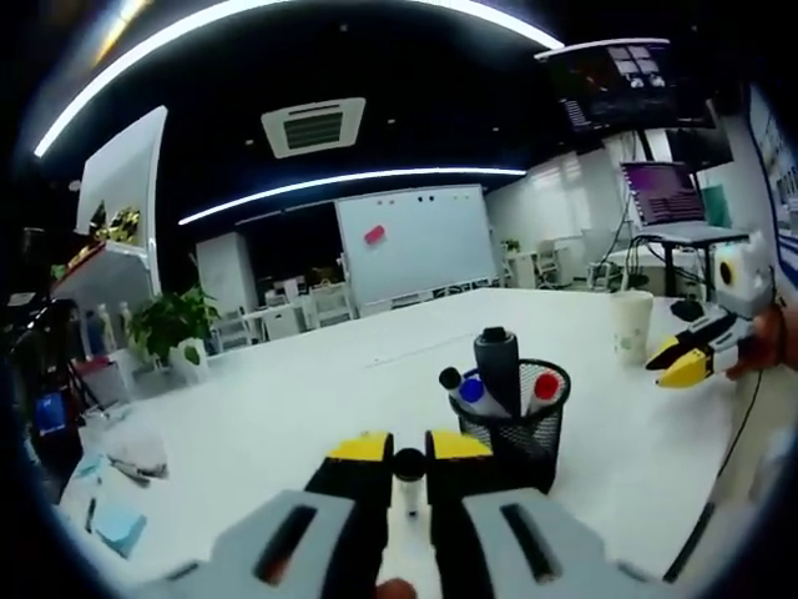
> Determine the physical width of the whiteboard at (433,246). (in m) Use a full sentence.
The real-world width of the whiteboard at (433,246) is close to 0.58m.
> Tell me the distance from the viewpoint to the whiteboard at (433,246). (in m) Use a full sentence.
The whiteboard at (433,246) appears at a camera distance of 1.47m.
